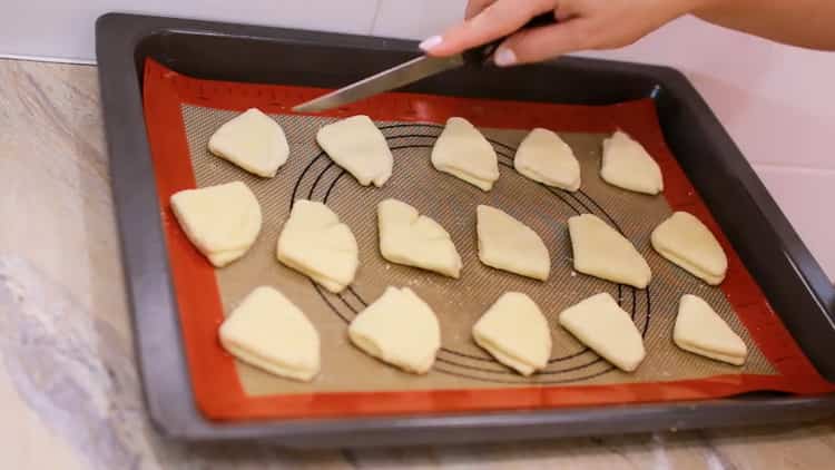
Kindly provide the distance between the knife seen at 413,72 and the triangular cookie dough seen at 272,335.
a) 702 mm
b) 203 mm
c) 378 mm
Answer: b
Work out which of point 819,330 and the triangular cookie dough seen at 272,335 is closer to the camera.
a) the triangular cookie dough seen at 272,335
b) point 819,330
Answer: a
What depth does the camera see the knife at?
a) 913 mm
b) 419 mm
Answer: a
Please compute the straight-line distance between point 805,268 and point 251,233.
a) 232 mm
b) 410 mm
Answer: b
